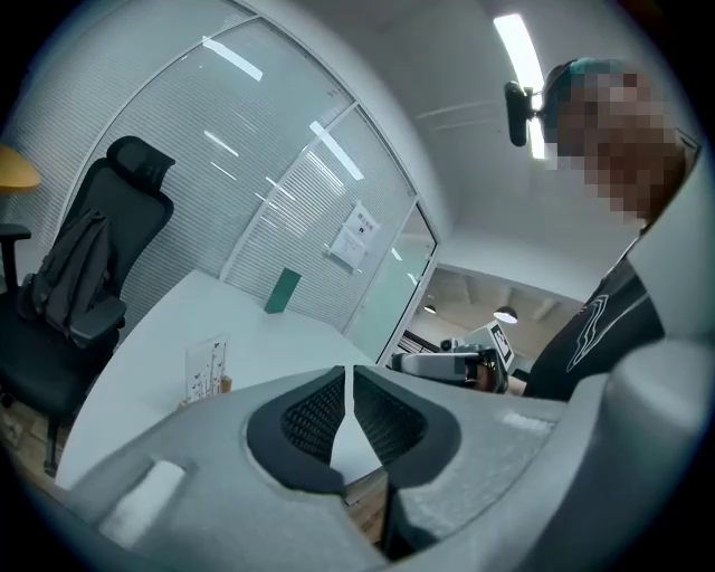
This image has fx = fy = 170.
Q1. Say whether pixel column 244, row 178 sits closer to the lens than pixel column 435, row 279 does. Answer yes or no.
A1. Yes

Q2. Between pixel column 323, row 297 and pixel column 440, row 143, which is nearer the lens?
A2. That would be pixel column 323, row 297.

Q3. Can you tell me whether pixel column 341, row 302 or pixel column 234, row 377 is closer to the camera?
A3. Looks like pixel column 234, row 377.

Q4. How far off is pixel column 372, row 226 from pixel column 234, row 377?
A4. Around 1.38 m, point to point.

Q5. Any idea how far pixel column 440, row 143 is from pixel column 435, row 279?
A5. Close to 4.42 m.

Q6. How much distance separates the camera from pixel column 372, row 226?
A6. I'd estimate 1.41 m.

